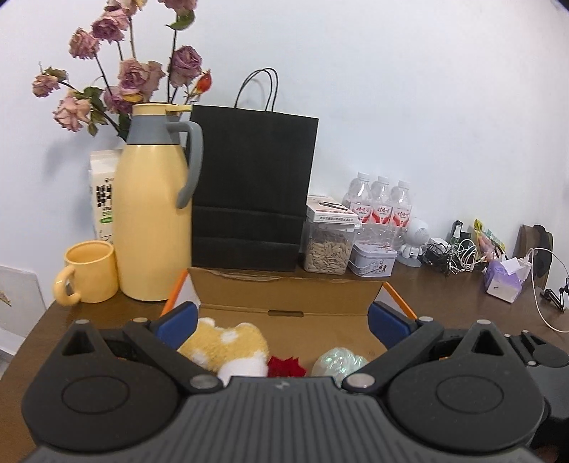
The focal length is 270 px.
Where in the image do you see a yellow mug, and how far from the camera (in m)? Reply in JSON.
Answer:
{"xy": [92, 272], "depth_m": 0.338}

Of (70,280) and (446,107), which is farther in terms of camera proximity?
(446,107)

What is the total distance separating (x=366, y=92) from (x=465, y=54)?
45.2 centimetres

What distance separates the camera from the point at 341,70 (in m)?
0.566

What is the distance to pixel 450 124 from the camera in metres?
0.656

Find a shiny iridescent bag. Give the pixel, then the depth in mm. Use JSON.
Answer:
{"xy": [339, 360], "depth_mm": 268}

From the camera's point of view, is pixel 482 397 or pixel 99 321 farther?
pixel 99 321

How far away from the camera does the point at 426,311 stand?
18.81 inches

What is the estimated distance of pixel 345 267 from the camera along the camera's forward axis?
59.3cm

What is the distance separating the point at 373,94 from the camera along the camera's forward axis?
0.599 metres

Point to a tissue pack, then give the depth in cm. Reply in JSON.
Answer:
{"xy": [503, 281], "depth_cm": 53.3}

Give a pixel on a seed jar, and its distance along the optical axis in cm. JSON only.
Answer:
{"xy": [328, 246], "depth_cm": 56.8}

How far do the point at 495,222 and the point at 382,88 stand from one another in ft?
2.279

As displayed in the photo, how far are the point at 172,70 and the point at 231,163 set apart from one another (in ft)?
0.708

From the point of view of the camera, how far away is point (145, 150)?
33.9cm

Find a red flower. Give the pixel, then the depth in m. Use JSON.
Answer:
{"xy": [287, 367], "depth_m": 0.270}

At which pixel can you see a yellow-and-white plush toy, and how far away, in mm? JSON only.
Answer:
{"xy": [228, 344], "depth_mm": 267}

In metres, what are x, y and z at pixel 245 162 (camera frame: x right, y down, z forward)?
(-0.075, -0.134, 0.505)

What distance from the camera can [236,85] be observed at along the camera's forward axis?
54.3cm

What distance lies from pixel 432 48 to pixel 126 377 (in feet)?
3.005

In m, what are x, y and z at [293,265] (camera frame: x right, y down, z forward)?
(0.020, 0.073, 0.578)

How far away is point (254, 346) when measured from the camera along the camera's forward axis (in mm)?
269
